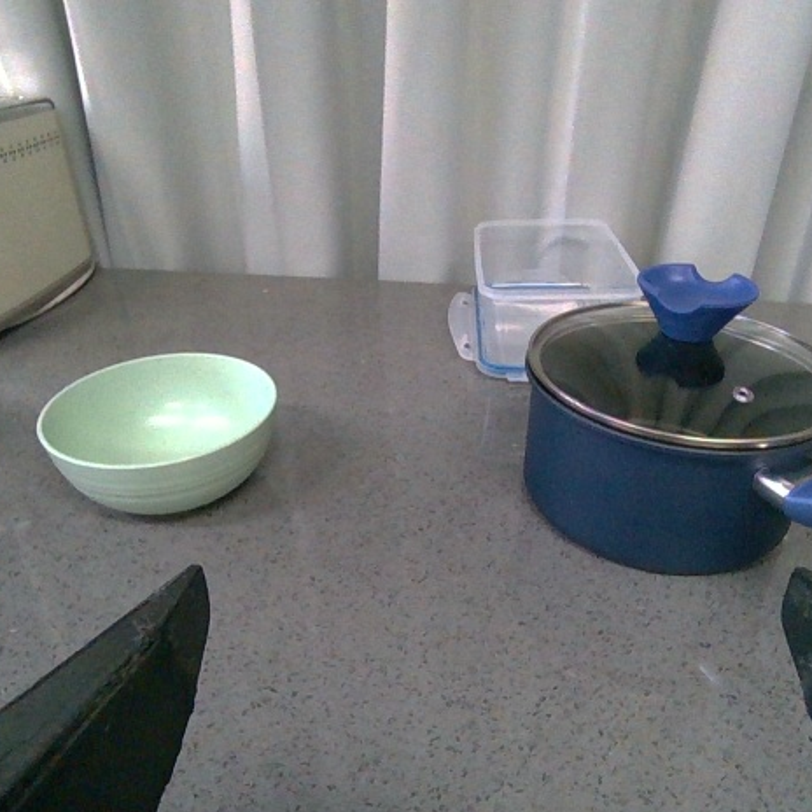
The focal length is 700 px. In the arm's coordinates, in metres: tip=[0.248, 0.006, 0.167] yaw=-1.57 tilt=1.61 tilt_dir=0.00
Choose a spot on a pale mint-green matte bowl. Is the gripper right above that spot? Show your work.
Pale mint-green matte bowl: at (154, 433)
Spot straight below the gripper: below the image
Error right in the image ~ -0.191 m
Error up in the image ~ 0.331 m
Image right, in the arm's axes = (cos(yaw), sin(yaw)) = (cos(-1.57), sin(-1.57)) = (0.001, -1.000)
Image up, in the arm's axes = (-sin(yaw), cos(yaw)) = (1.000, 0.001)
Move = error right * image right + error up * image up = -0.191 * (0.001, -1.000) + 0.331 * (1.000, 0.001) = (0.331, 0.191) m
New position = tip + move = (0.248, 0.006) + (0.331, 0.191) = (0.579, 0.197) m
Distance to move = sqrt(0.331**2 + 0.191**2) = 0.382 m
Lined up (within 0.02 m)? 0.382 >= 0.02, so no
